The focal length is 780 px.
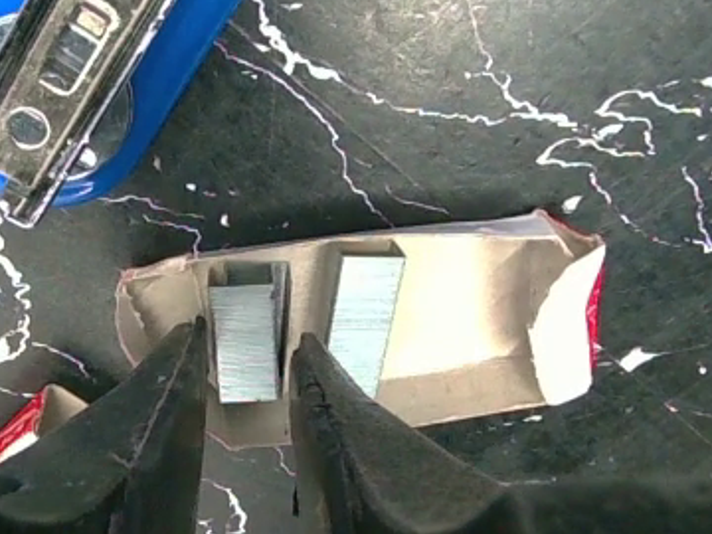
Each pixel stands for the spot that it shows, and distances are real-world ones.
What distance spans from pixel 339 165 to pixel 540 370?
5.3 cm

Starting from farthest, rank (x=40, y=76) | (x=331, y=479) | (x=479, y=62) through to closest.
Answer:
1. (x=479, y=62)
2. (x=40, y=76)
3. (x=331, y=479)

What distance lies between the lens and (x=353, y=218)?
14.9 cm

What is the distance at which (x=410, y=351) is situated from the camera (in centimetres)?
16.0

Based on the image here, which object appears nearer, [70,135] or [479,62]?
[70,135]

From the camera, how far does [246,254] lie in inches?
5.78

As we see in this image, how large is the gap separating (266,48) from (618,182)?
71 millimetres

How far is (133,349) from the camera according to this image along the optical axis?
154 millimetres

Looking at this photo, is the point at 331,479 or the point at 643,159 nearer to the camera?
the point at 331,479

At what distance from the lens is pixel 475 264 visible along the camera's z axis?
15.0 cm

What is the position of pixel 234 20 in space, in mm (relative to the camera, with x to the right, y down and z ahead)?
(-20, -41, 127)

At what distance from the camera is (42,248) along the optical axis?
0.142 meters

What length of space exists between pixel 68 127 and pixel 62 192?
0.028 m

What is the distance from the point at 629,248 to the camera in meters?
0.161

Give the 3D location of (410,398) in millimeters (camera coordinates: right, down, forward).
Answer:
(11, 27, 162)

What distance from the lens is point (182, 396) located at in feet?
0.349

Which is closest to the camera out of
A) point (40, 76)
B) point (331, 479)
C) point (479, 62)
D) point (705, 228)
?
point (331, 479)

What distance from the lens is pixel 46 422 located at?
0.497 ft

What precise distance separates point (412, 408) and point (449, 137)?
5.6 centimetres

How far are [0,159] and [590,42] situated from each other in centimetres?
9.9

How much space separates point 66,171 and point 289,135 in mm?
48

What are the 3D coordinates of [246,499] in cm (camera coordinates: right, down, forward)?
(-2.6, 5.5, 18.3)

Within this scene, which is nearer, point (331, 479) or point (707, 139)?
point (331, 479)
